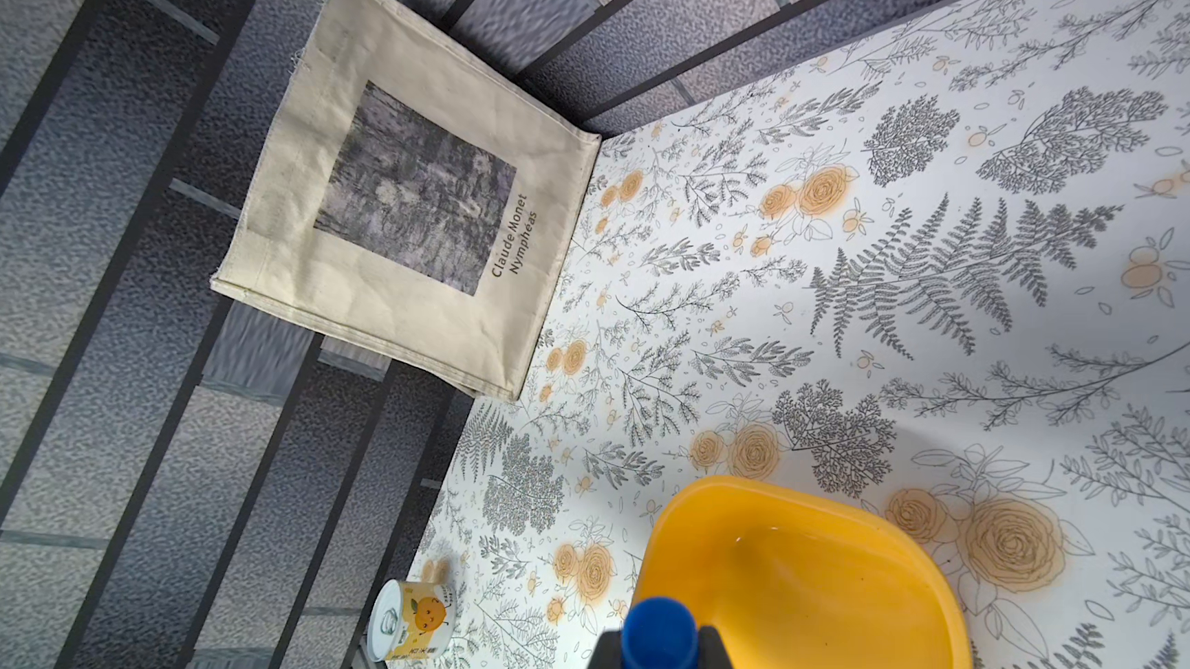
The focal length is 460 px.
Set the gripper width for the small can: how wide is it?
1. 8.5 centimetres
2. 5.1 centimetres
1.
What distance separates the small can from the camera?
1. 102.1 centimetres
2. 69.9 centimetres
3. 47.8 centimetres
3.
